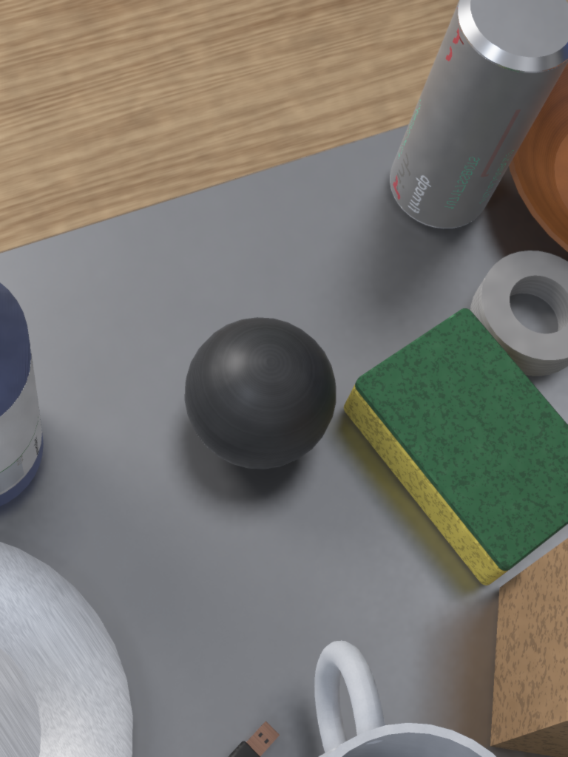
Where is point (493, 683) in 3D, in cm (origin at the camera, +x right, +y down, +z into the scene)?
(9.2, 13.4, 49.8)

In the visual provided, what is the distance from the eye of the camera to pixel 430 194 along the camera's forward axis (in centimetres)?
56.0

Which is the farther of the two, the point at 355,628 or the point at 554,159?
the point at 554,159

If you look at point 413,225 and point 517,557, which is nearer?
point 517,557

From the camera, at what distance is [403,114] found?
5.765ft

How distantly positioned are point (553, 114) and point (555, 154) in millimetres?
22

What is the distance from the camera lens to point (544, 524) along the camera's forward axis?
1.623ft

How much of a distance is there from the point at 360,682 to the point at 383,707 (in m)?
0.102

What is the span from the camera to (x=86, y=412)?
521mm

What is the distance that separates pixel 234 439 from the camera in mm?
475

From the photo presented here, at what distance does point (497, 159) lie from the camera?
0.530 meters

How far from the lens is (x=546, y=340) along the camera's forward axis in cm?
54.9

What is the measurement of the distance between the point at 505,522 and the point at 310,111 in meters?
1.329

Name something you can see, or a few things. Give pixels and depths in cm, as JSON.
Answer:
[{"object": "sponge", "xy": [469, 442], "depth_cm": 50.5}, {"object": "ball", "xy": [260, 392], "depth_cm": 46.7}]

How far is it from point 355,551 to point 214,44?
1387 mm

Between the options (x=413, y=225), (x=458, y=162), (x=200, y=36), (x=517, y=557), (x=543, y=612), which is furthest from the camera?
(x=200, y=36)

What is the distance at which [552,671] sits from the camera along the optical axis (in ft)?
1.405

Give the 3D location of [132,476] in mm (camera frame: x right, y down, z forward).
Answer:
(-68, 44, 512)
